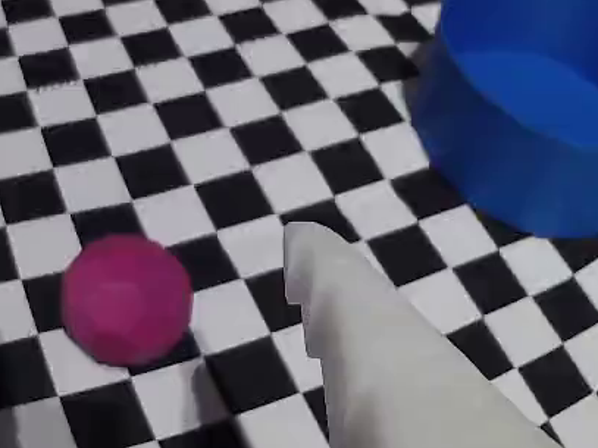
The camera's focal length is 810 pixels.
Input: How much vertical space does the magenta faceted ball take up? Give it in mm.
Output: 29
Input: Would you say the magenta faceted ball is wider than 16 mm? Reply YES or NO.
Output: YES
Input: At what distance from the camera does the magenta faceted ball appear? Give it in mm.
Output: 190
